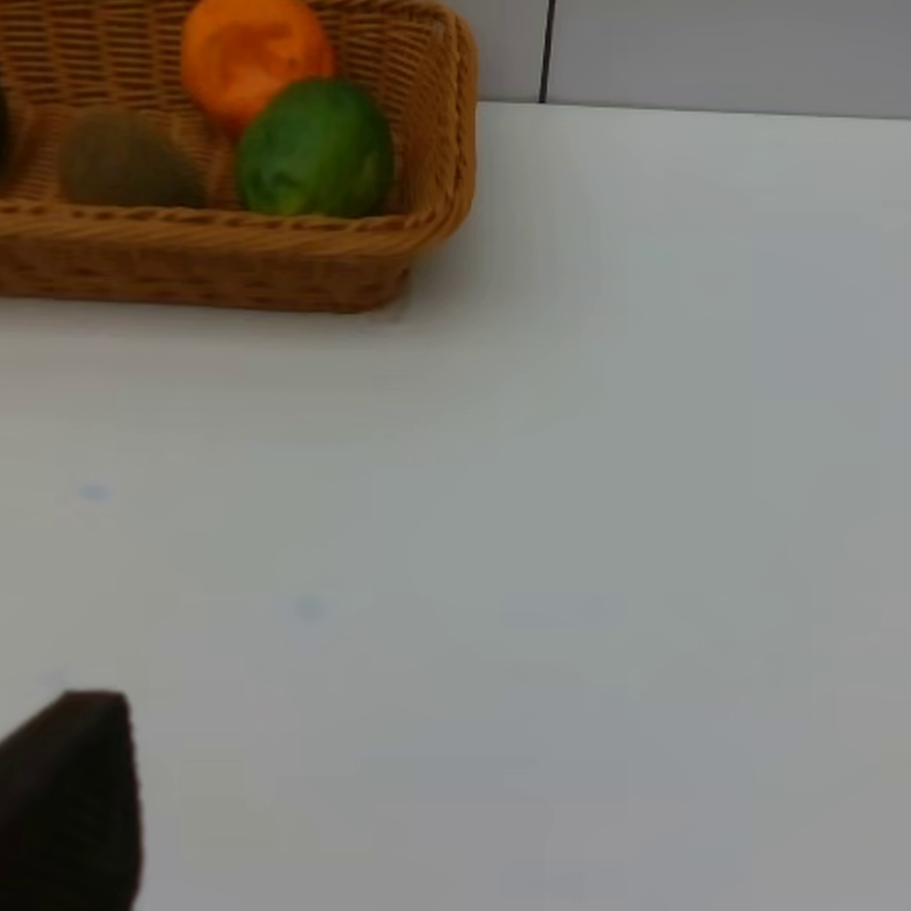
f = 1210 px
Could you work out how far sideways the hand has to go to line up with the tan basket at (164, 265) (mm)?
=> Roughly 132 millimeters to the left for the tan basket at (164, 265).
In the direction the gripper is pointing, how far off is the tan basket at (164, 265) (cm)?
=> 39.9 centimeters from the fingertips.
